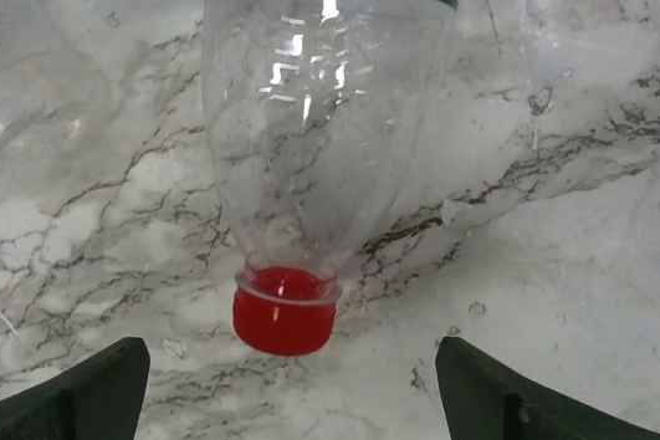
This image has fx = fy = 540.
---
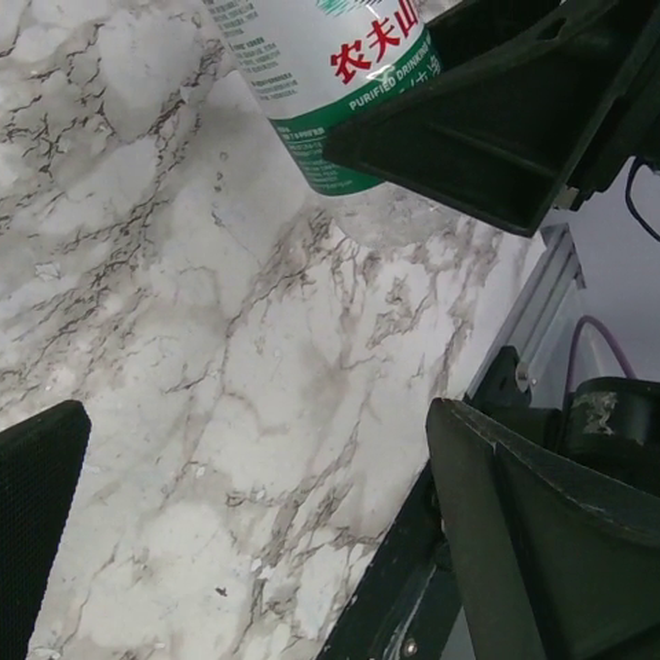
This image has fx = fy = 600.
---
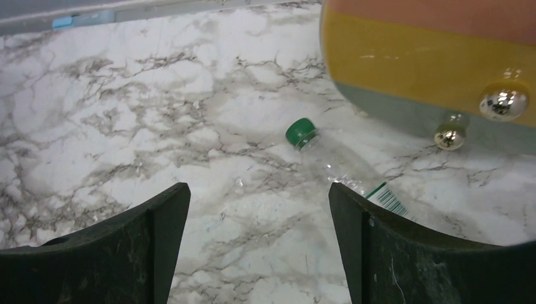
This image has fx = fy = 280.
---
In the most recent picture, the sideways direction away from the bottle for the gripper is left.
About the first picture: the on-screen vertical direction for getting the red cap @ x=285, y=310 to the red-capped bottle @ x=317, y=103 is up
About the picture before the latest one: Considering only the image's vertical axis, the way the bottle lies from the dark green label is up.
